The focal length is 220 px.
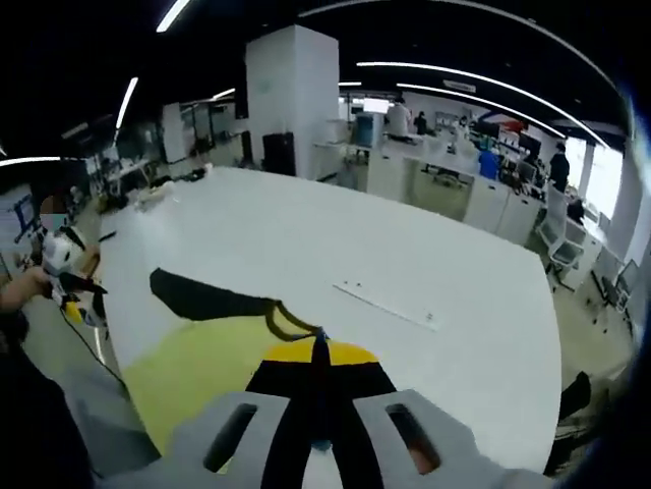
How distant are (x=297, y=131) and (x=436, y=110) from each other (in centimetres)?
524.7

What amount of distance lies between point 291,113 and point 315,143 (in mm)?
531

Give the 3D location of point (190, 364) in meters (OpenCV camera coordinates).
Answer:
(-0.275, 0.248, 0.341)

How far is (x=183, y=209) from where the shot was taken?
0.97 meters

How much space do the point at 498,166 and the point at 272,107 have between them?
9.533 feet

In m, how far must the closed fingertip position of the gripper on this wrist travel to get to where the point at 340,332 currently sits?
0.33

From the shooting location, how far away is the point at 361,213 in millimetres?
865

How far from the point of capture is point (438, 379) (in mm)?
314

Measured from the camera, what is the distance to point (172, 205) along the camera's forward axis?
1.04 m

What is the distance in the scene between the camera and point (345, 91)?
5.40 meters

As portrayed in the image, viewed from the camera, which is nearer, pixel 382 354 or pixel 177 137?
pixel 382 354

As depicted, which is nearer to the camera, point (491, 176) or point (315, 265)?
point (315, 265)

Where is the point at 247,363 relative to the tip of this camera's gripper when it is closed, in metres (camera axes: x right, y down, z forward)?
(-0.157, 0.175, 0.233)

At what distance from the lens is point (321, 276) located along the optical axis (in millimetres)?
573

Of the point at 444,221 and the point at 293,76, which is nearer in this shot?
the point at 444,221

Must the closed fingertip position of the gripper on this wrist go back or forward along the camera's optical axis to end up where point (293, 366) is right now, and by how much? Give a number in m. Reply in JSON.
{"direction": "back", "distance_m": 0.052}

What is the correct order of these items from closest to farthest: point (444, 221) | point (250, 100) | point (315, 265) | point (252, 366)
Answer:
1. point (252, 366)
2. point (315, 265)
3. point (444, 221)
4. point (250, 100)

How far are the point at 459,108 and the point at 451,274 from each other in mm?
6892

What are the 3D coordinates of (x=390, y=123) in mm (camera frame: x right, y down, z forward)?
(1303, -2327, 3503)

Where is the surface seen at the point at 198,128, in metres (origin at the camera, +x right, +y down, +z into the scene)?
(-3.576, -3.399, 4.860)

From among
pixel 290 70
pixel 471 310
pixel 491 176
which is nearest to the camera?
pixel 471 310

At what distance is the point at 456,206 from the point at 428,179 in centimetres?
119.5

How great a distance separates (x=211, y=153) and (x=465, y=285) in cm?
649.2

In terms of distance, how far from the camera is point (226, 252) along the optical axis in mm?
662

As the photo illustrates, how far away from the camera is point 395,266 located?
1.962 feet

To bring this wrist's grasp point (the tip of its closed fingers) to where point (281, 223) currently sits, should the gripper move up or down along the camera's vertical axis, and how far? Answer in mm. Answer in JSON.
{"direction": "up", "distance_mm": 139}

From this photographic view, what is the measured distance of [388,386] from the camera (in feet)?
0.20
